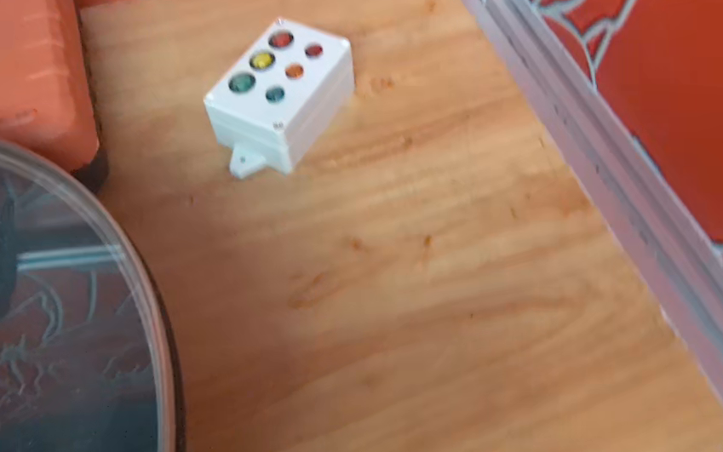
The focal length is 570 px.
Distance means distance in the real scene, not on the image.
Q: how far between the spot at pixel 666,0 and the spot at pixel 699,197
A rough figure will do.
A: 12 cm
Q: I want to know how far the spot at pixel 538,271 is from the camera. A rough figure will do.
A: 31 cm
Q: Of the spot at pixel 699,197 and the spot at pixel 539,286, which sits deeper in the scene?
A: The spot at pixel 699,197
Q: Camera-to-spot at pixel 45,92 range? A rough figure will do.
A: 32 cm
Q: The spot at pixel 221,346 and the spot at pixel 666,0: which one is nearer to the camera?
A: The spot at pixel 221,346
